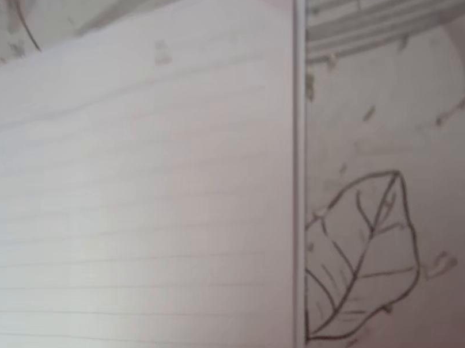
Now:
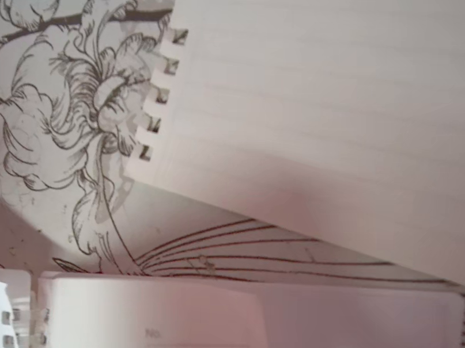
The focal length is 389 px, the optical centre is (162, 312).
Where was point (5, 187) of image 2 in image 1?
out of view
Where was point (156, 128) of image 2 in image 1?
out of view
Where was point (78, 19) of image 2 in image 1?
out of view
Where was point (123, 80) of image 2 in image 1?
out of view
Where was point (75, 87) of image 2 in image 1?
out of view
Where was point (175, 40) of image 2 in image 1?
out of view
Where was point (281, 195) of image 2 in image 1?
out of view
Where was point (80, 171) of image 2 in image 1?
out of view
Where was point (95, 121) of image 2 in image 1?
out of view
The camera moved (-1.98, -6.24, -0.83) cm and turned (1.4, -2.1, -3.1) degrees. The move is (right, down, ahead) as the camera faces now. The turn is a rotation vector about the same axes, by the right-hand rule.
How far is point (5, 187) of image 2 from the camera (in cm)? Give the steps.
Same point in image 1: out of view, so can't triangulate
Estimated depth ≈ 18.3 cm
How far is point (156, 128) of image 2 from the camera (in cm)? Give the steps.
Same point in image 1: out of view, so can't triangulate
Estimated depth ≈ 14.3 cm
